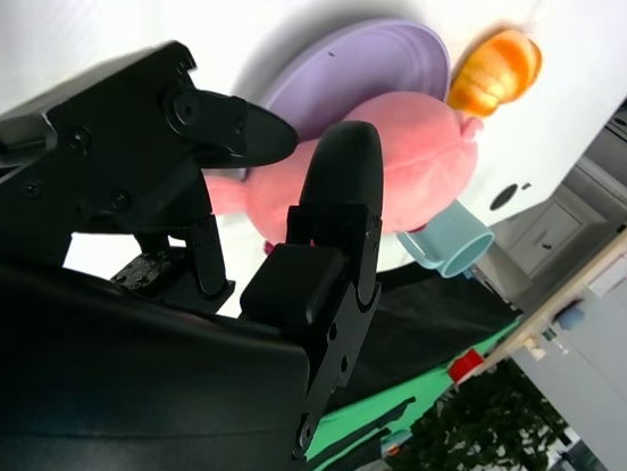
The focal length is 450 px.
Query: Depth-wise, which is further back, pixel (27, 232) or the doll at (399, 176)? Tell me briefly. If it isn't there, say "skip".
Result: It's the doll at (399, 176).
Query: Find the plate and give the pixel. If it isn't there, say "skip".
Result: (353, 63)
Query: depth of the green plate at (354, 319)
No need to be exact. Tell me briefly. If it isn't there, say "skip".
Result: skip
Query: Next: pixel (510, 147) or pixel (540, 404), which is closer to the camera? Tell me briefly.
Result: Pixel (510, 147) is closer to the camera.
